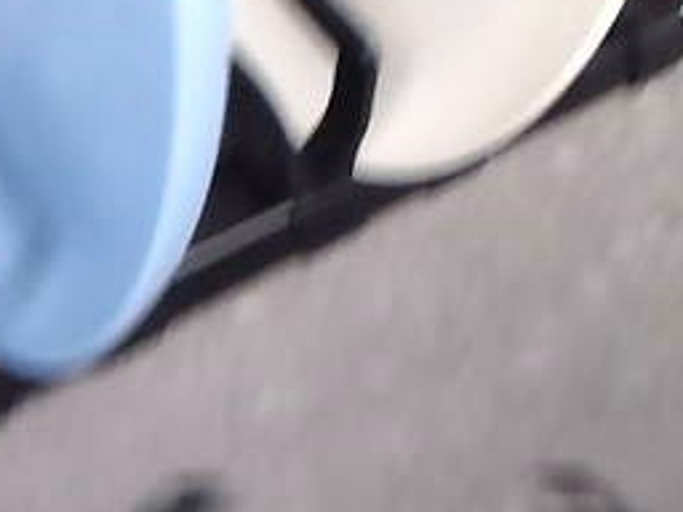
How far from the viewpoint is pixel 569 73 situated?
33.3 centimetres

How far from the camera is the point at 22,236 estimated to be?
1.175 ft

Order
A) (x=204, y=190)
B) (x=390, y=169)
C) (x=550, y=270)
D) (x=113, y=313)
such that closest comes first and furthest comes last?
1. (x=204, y=190)
2. (x=113, y=313)
3. (x=390, y=169)
4. (x=550, y=270)

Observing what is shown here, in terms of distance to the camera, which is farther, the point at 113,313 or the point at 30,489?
the point at 30,489

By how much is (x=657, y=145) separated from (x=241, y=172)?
153mm

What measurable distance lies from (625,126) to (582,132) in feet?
0.054

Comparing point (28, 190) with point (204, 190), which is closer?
point (204, 190)

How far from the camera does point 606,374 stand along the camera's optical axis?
37.6 cm

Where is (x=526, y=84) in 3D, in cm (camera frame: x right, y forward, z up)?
(5.3, 34.5, 5.0)

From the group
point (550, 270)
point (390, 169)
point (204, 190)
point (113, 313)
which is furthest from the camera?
point (550, 270)

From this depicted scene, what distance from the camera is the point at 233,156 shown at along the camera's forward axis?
1.301 feet

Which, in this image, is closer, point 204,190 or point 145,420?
point 204,190

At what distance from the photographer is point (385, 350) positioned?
38.0cm

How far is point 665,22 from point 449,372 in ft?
0.520

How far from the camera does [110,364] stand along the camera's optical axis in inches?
14.76

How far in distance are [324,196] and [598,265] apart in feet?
0.315

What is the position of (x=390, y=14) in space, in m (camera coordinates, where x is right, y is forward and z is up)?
(0.016, 0.396, 0.080)

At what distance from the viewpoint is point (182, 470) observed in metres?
0.355

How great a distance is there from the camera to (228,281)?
15.22 inches

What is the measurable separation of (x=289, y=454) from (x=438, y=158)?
98mm

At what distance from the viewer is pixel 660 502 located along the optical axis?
0.350m

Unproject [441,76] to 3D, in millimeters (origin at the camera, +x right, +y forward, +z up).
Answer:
(31, 377, 57)

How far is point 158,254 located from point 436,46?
145mm
